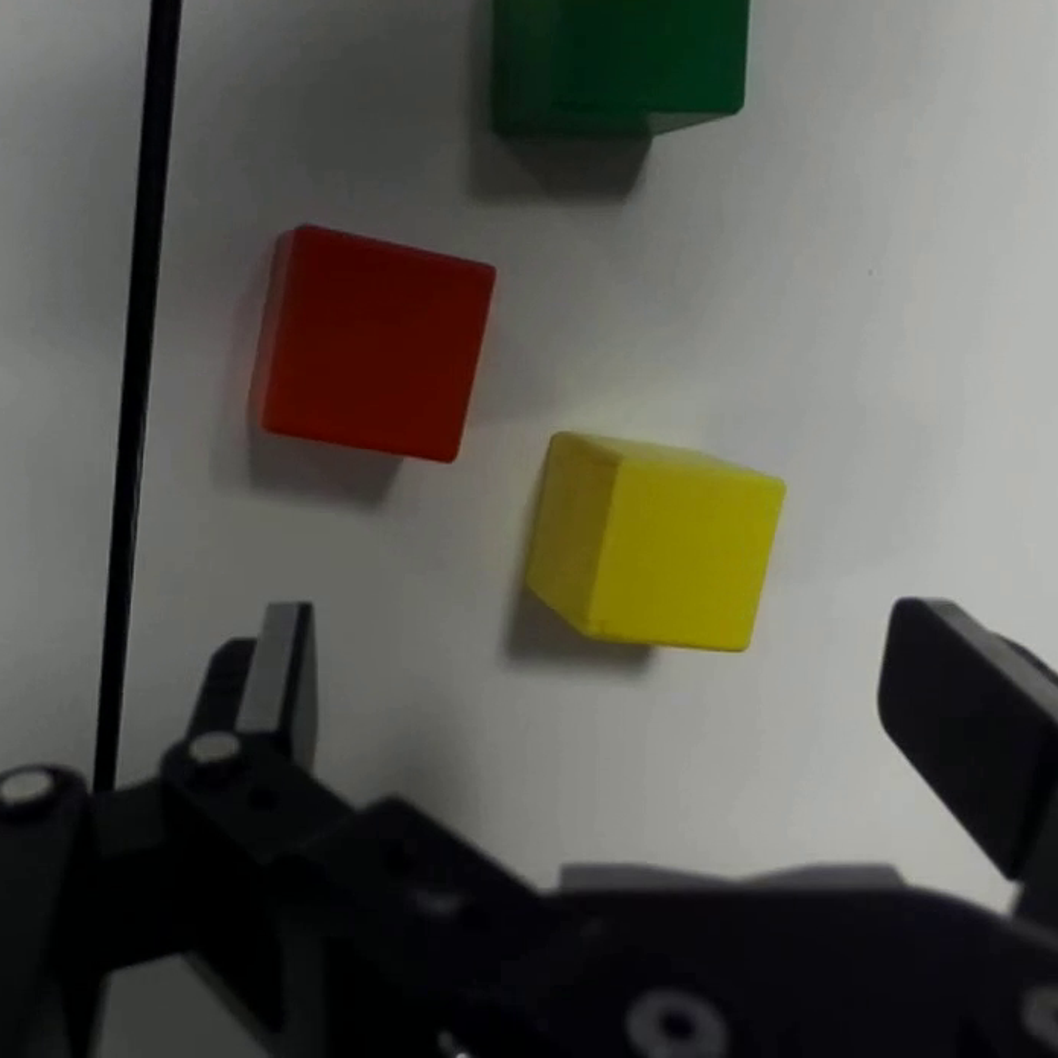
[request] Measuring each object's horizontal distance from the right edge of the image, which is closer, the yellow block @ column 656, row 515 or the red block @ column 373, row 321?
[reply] the yellow block
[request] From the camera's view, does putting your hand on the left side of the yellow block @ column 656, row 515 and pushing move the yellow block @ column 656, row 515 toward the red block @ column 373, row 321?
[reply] no
